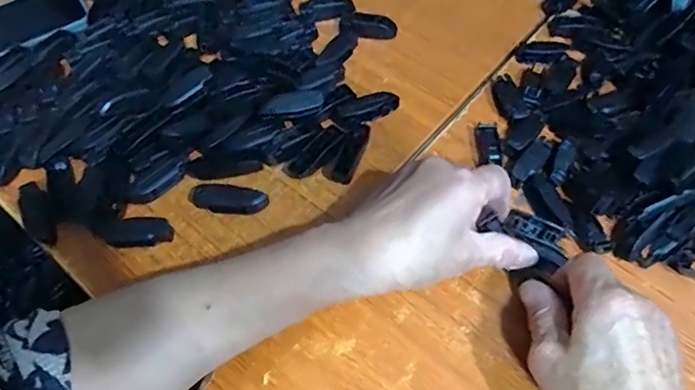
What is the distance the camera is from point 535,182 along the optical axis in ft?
1.294

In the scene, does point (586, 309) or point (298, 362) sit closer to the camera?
point (586, 309)

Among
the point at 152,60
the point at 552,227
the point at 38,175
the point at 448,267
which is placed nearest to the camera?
the point at 448,267

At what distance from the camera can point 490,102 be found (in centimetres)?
45.1

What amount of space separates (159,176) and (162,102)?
0.069 metres

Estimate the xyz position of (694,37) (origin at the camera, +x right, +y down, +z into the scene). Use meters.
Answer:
(0.307, -0.140, 0.453)

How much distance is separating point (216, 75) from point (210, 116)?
0.146 ft

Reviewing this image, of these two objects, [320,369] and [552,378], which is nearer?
[552,378]

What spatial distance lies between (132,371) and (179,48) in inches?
12.15

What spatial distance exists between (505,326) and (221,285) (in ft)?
0.624

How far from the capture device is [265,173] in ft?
1.363

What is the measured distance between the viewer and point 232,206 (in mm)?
386

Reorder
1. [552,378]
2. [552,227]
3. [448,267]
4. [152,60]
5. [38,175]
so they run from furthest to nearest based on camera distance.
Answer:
[152,60]
[38,175]
[552,227]
[448,267]
[552,378]

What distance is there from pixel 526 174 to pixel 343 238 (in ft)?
0.562

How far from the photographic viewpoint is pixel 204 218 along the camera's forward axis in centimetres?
39.9

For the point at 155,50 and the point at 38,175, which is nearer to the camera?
the point at 38,175

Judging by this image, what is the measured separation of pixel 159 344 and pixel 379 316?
142mm

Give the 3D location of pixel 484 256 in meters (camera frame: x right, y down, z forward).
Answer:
(0.088, 0.040, 0.329)

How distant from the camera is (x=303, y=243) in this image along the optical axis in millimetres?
319

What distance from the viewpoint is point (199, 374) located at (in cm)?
31.0

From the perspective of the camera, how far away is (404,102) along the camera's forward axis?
460mm

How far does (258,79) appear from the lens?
1.460 feet

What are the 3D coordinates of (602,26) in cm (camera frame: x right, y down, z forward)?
(25.1, -16.5, 50.2)
